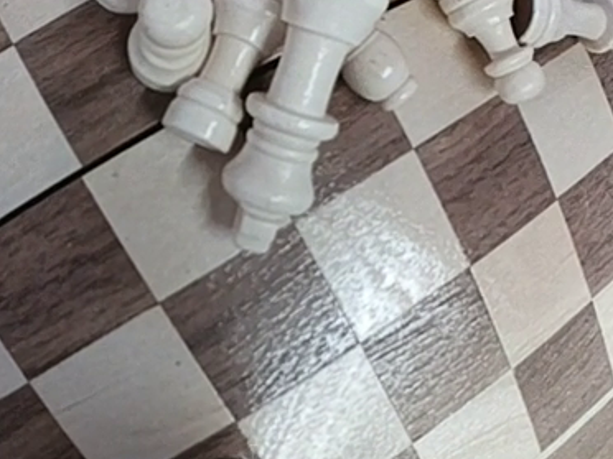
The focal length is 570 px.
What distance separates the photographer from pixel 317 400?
116 mm

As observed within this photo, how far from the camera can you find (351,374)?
11.8 centimetres

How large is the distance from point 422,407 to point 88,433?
2.89 inches

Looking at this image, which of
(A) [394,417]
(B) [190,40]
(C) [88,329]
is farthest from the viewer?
(A) [394,417]

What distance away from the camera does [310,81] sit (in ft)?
0.292

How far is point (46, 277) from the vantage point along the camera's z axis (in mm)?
98

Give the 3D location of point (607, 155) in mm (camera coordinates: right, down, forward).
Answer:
(81, -20, 136)

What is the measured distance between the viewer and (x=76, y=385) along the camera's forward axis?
0.101m

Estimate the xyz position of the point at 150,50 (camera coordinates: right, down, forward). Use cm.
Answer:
(-2.6, -3.1, 9.1)

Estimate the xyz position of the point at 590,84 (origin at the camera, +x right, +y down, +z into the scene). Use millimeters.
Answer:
(75, -38, 133)

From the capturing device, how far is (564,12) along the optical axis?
0.362 feet

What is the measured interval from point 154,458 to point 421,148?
8.5 cm

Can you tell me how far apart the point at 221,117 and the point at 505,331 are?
84mm

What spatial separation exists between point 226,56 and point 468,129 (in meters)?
0.058

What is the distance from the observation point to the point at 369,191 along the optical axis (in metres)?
0.116

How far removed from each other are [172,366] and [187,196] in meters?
0.033

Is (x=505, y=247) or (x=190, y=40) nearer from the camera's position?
(x=190, y=40)

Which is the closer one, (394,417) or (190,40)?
(190,40)

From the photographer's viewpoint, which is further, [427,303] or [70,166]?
[427,303]

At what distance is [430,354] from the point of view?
123 mm

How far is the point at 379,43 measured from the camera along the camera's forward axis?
0.102m

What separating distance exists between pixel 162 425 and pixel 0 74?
0.250ft

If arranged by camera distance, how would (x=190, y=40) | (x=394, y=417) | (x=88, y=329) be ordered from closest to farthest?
(x=190, y=40), (x=88, y=329), (x=394, y=417)
